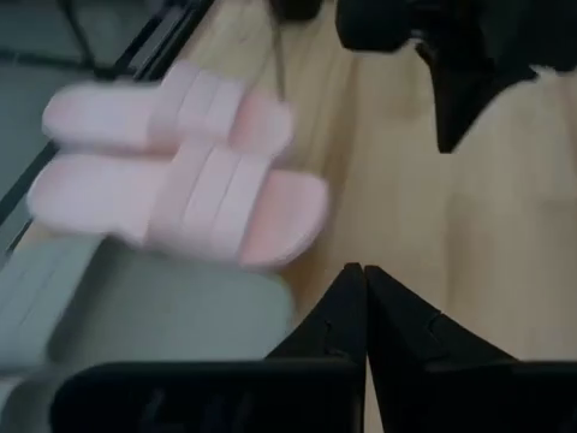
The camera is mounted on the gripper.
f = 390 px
the spot at (385, 70) z distance from camera: 52.3 cm
the spot at (398, 189) behind the spot at (519, 255) (depth): 5.9 cm
distance camera to the spot at (418, 61): 52.7 cm
